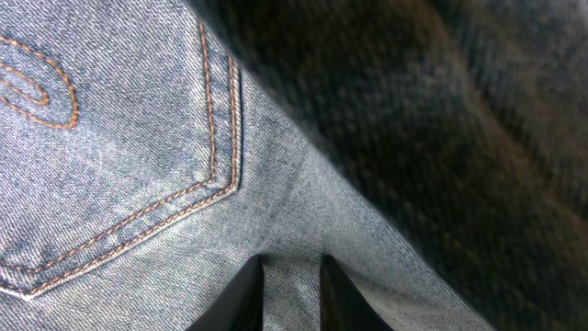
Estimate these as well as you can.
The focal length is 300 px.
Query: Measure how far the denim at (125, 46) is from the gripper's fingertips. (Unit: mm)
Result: 87
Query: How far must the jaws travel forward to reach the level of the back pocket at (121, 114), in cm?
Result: 2.2
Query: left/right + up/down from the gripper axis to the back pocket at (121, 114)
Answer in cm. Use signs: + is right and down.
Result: (-5.5, -4.5)
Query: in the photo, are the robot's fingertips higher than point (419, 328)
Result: yes
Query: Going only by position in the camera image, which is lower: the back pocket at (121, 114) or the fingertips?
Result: the fingertips
